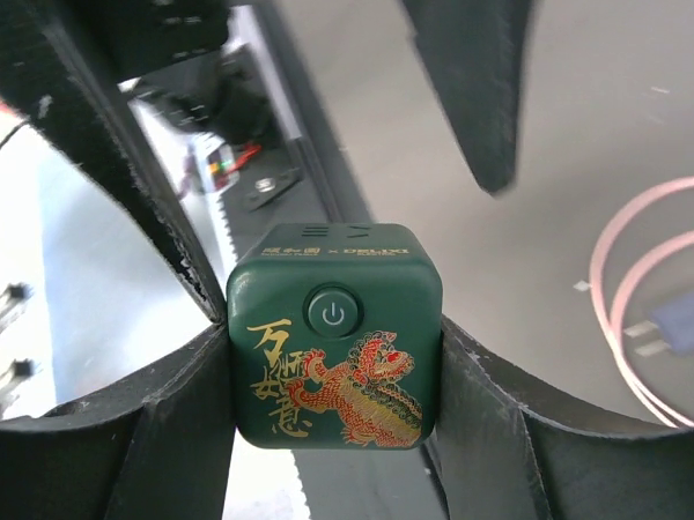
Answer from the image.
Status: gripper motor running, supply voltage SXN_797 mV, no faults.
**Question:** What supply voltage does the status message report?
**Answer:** The reported supply voltage is SXN_797 mV.

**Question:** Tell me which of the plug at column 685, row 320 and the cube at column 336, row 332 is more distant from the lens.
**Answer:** The plug.

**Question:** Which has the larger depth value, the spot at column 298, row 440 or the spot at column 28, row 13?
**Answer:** The spot at column 298, row 440.

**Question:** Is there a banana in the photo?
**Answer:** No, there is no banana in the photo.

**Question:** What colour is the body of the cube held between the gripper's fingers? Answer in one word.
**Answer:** Green

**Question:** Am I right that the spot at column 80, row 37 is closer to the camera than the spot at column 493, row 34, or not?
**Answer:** Yes.

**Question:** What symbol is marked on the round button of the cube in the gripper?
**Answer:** A power symbol

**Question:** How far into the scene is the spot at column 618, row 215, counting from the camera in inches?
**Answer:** 11.9 inches.

